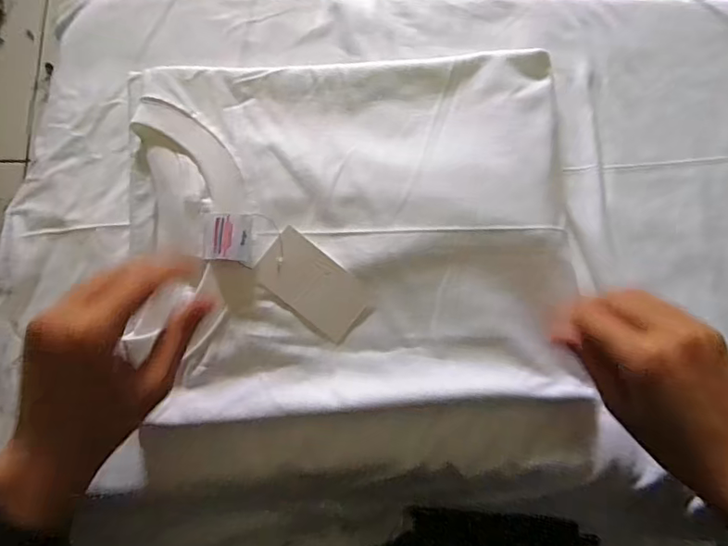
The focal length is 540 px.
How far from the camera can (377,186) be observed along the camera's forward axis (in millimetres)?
398

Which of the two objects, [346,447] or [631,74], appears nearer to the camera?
[346,447]

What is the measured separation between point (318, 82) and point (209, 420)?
26.2 centimetres

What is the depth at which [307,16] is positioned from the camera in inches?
17.49

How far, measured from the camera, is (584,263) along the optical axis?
413 millimetres

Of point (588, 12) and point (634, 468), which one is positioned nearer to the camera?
point (634, 468)

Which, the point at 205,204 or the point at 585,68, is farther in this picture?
the point at 585,68

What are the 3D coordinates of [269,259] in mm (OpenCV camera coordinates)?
(-68, -10, 390)

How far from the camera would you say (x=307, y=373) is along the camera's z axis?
385 millimetres

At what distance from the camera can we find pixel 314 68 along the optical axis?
422 mm

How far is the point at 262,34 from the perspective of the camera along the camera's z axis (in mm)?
445

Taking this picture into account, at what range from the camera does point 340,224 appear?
0.397 metres

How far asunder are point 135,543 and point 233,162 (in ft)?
1.171

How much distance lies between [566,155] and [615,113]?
0.200 ft

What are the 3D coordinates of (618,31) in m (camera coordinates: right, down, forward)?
(0.211, -0.201, 0.452)

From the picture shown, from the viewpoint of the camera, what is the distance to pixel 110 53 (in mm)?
432

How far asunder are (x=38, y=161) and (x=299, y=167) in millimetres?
201

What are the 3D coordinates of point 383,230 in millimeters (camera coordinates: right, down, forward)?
(14, -31, 395)

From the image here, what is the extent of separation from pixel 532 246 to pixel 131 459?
32.4 centimetres

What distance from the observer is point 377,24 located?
0.444 meters

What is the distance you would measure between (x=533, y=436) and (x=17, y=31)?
32.18 inches
